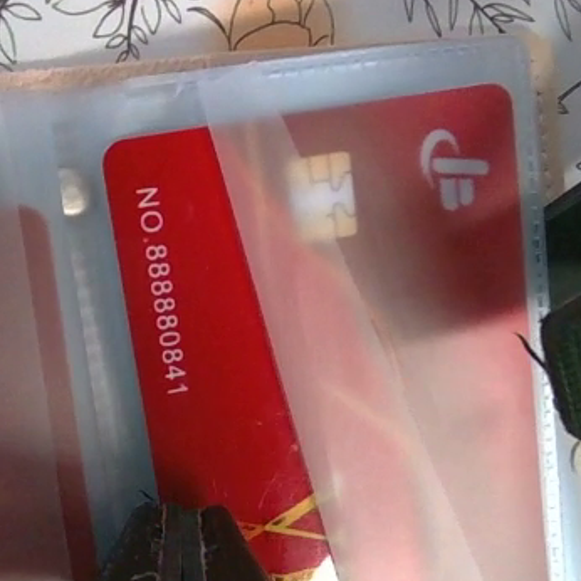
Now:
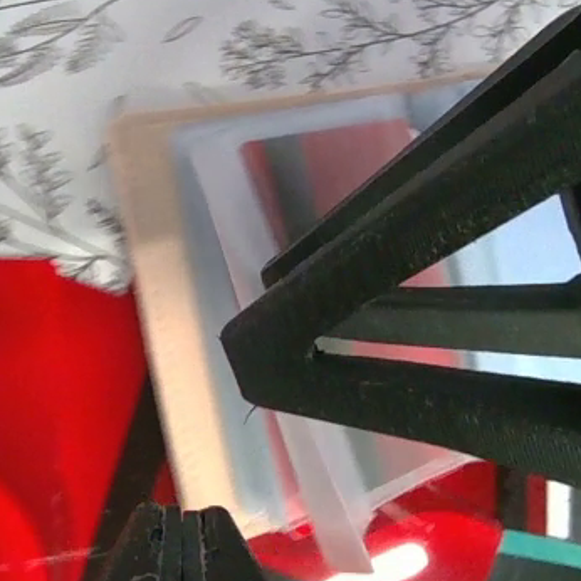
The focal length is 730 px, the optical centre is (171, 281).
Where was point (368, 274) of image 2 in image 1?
moved
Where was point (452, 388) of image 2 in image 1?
moved
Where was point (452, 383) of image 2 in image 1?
moved
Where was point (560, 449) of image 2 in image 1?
moved
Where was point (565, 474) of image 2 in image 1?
moved
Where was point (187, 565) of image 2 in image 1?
on the gripper
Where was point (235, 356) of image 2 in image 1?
moved
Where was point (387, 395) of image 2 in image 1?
moved
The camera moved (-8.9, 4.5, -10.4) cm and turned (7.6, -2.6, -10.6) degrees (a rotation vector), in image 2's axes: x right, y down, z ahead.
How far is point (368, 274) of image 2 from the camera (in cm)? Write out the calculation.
In image 1: it moved, so can't triangulate
Depth by eye ≈ 10.6 cm
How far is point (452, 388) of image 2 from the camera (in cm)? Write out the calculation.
In image 1: it moved, so can't triangulate
Depth by eye ≈ 10.9 cm
